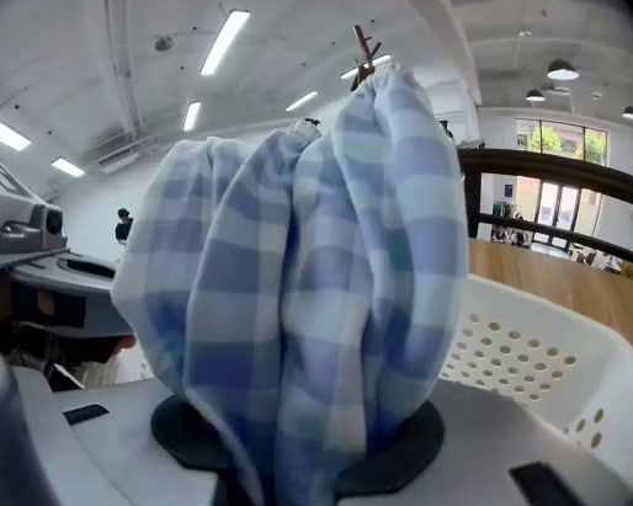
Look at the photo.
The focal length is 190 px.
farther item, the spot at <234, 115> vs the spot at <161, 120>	The spot at <234, 115>
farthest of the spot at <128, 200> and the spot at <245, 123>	The spot at <245, 123>
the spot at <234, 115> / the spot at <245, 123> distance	0.38 m
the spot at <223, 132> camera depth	4.11 m
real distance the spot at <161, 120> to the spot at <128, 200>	1.99 m
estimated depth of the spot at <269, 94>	4.09 m
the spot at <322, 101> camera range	4.28 m
